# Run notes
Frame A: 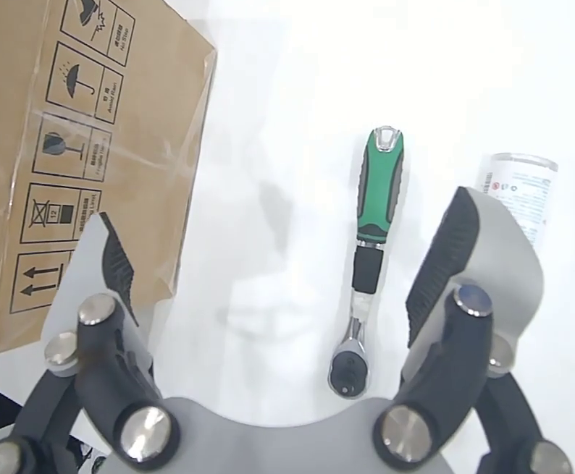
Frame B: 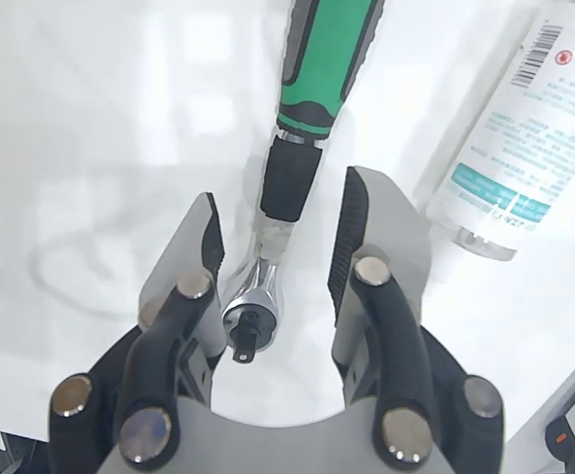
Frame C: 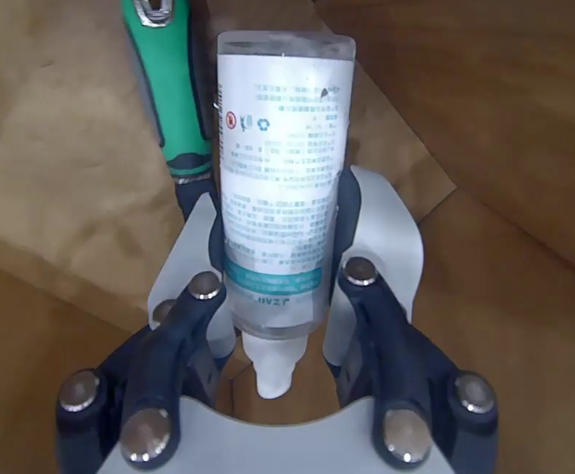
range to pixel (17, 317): 0.204 meters
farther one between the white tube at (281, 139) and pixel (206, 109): pixel (206, 109)
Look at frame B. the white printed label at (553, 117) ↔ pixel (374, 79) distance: 0.064 meters
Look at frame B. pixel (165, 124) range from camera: 0.143 meters
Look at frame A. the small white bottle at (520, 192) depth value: 0.207 meters
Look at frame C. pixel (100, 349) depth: 0.236 meters
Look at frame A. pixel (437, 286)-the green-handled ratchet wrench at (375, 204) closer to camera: pixel (437, 286)
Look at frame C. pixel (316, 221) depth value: 0.110 meters
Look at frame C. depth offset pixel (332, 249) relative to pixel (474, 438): 0.053 meters
